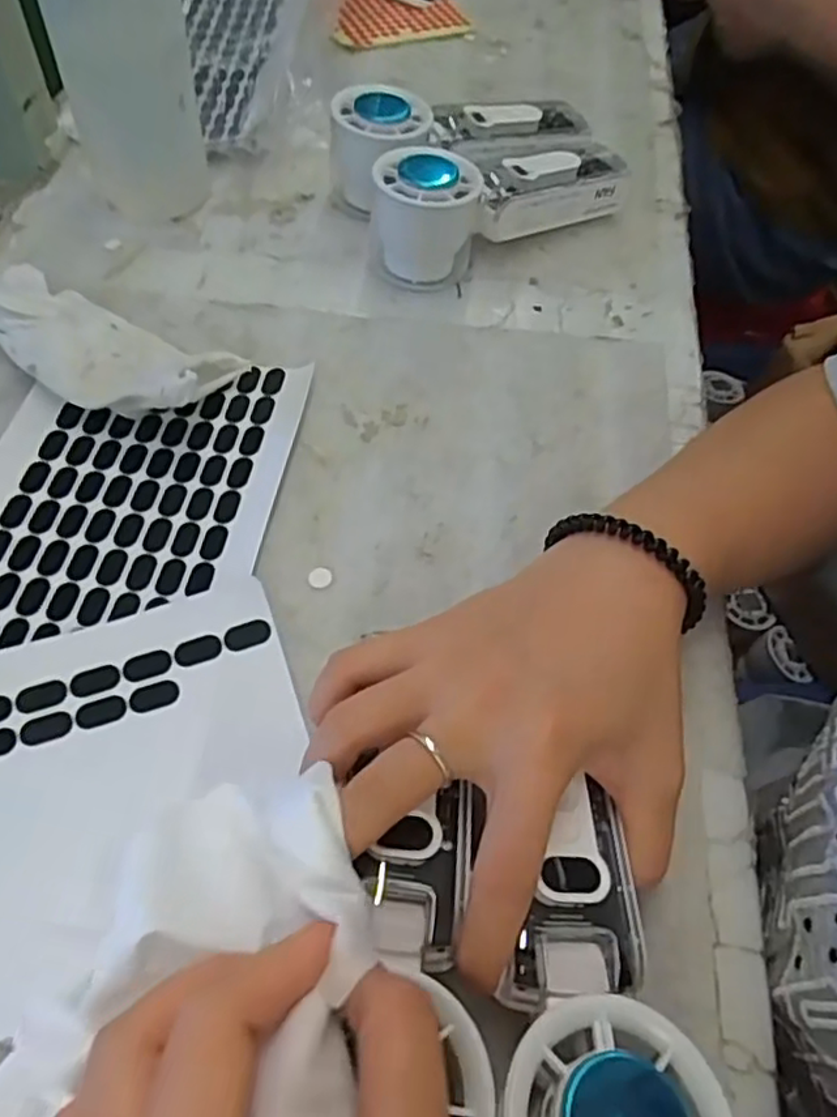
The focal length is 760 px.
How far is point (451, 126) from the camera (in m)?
0.436
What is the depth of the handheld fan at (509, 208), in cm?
43.5
